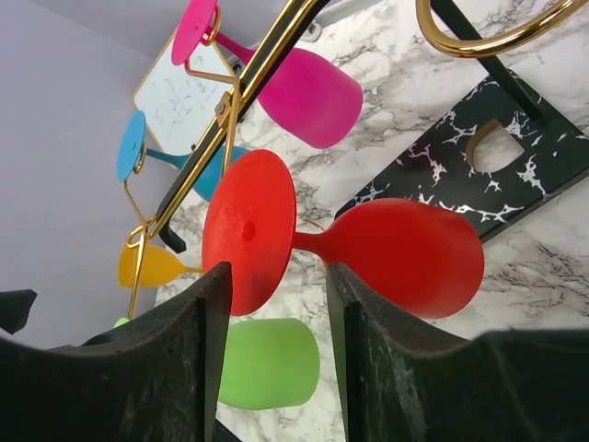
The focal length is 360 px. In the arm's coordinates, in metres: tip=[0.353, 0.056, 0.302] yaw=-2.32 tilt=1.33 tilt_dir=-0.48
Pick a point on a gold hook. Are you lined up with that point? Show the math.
Gold hook: at (483, 48)
Where the gripper would land if lowered vertically: (279, 267)
Error right in the image ≈ 0.091 m
Error up in the image ≈ 0.045 m
Image right, in the arm's axes = (cos(yaw), sin(yaw)) = (cos(-2.32), sin(-2.32)) = (-0.681, -0.732)
Image up, in the arm's axes = (-sin(yaw), cos(yaw)) = (0.732, -0.681)
Move = error right × image right + error up × image up = 0.091 × (-0.681, -0.732) + 0.045 × (0.732, -0.681) = (-0.029, -0.097) m
Goal = tip + move = (0.353, 0.056) + (-0.029, -0.097) = (0.324, -0.041) m
Length of the move = √((-0.029)² + (-0.097)²) = 0.101 m
Lined up (within 0.02 m)? 0.101 ≥ 0.02, so no
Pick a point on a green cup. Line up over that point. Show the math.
Green cup: at (271, 366)
Where the gripper would land if lowered vertically: (279, 267)
Error right in the image ≈ -0.142 m
Error up in the image ≈ -0.046 m
Image right, in the arm's axes = (cos(yaw), sin(yaw)) = (cos(-2.32), sin(-2.32)) = (-0.681, -0.732)
Image up, in the arm's axes = (-sin(yaw), cos(yaw)) = (0.732, -0.681)
Move = error right × image right + error up × image up = -0.142 × (-0.681, -0.732) + (-0.046) × (0.732, -0.681) = (0.063, 0.135) m
Goal = tip + move = (0.353, 0.056) + (0.063, 0.135) = (0.416, 0.191) m
Length of the move = √(0.063² + 0.135²) = 0.149 m
Already lined up (within 0.02 m)? 0.149 ≥ 0.02, so no
